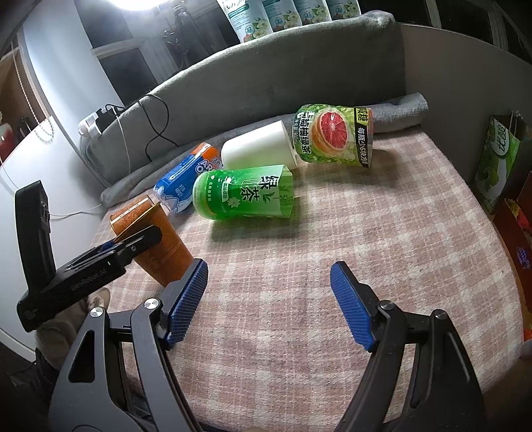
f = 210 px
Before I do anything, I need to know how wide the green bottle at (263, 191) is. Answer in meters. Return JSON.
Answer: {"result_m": 0.053}
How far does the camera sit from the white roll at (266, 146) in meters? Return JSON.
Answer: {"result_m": 0.254}
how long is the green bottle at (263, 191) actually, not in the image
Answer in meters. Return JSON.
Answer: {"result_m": 0.122}
